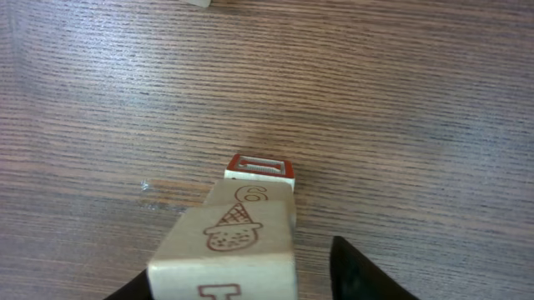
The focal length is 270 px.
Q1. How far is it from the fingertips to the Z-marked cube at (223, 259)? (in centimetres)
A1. The gap is 3.9 centimetres.

